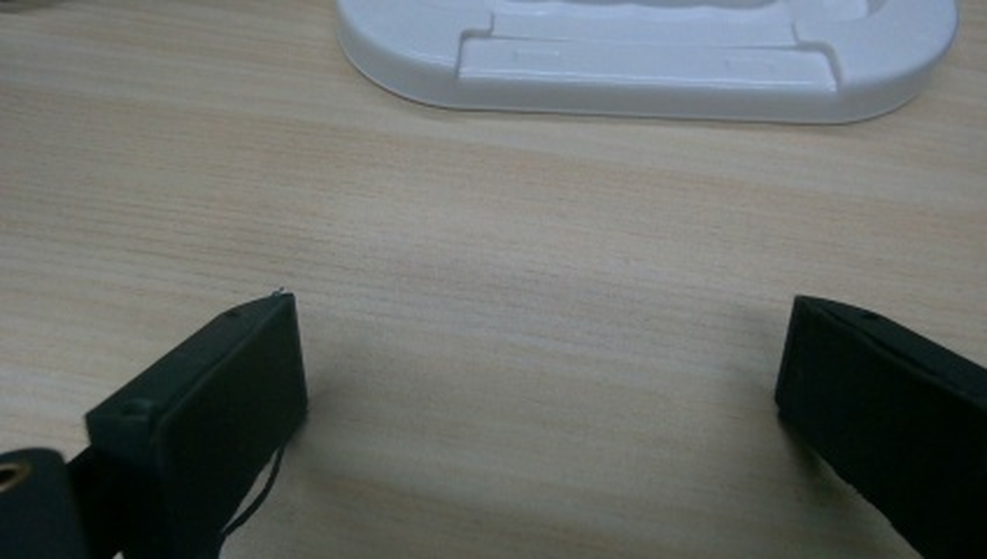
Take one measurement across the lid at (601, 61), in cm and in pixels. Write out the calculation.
Actual span ≈ 14.9 cm
Edge pixels: (350, 61), (939, 61)
Apparent span = 939 - 350 = 589 px
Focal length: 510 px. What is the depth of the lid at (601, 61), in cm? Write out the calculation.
Depth = focal length * actual span / apparent span = 510 * 14.9 / 589 = 12.9 cm
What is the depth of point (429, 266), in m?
0.112
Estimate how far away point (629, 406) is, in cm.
9.7
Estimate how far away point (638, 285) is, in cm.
11.0
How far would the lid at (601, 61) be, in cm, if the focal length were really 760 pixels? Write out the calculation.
Depth = focal length * actual span / apparent span = 760 * 14.9 / 589 = 19.2 cm
